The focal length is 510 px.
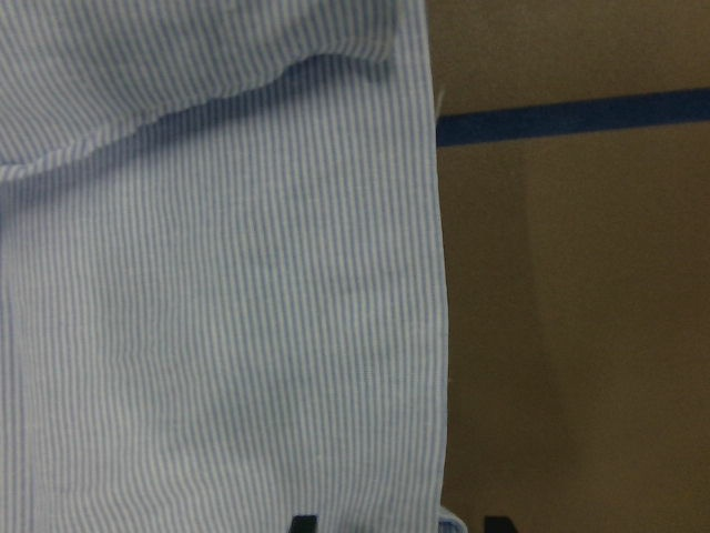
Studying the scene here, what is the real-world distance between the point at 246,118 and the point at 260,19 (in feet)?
0.10

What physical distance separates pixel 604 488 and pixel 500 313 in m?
0.07

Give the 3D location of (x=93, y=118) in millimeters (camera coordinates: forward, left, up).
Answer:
(156, 80, 45)

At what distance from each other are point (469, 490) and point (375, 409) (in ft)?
0.16

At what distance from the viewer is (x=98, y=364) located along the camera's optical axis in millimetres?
174

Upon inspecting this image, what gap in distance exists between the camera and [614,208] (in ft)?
0.54

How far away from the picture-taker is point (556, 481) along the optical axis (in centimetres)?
17.6

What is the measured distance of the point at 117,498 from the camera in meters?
0.18

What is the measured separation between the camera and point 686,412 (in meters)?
0.17

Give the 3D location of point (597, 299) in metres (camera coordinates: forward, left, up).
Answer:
(0.168, -0.079, -0.011)

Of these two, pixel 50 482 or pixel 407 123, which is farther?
pixel 50 482

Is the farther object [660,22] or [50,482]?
[50,482]

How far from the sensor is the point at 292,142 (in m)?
0.16

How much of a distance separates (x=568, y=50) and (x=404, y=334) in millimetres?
103

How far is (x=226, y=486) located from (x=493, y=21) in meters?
0.18

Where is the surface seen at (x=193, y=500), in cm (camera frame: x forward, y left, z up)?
(17.6, 5.6, -8.1)

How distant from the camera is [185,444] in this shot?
0.17m

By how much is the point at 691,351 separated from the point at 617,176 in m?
0.06

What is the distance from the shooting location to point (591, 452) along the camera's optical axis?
0.569 ft

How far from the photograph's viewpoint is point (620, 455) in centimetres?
17.2
